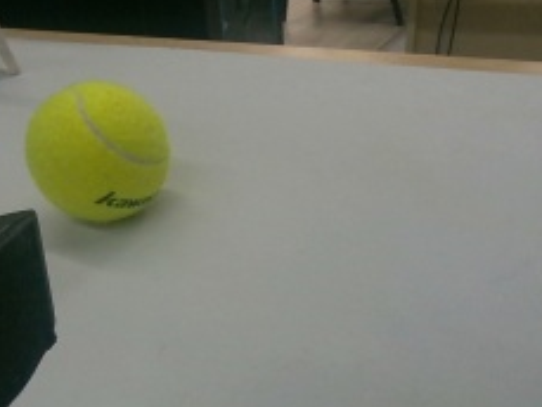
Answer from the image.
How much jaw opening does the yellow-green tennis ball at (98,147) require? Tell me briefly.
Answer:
My estimate is 0.062 m.
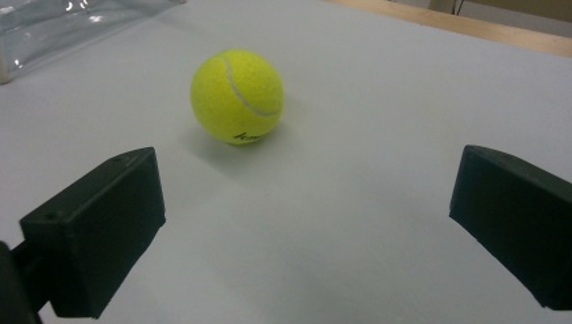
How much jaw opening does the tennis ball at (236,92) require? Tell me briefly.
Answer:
My estimate is 0.063 m.
